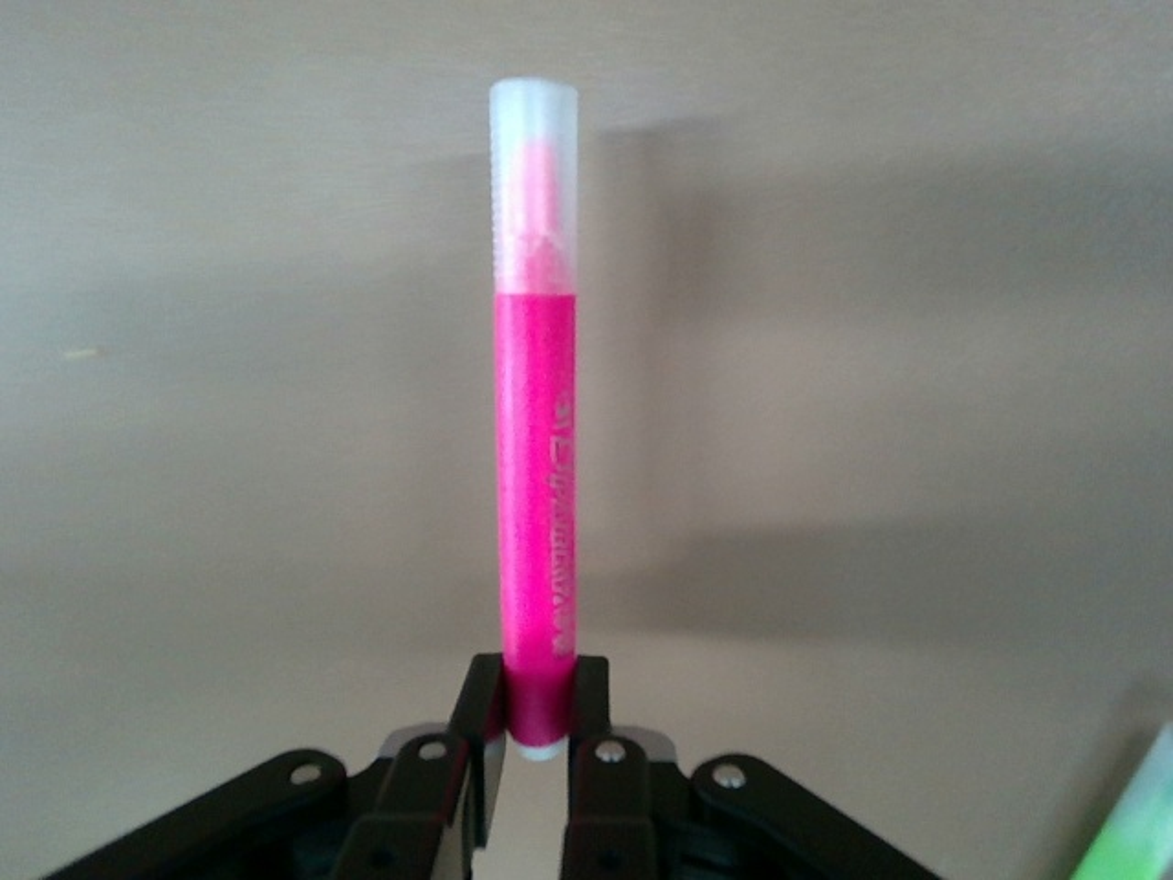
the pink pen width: 1.4 centimetres
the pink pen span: 12.8 centimetres
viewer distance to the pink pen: 12.0 centimetres
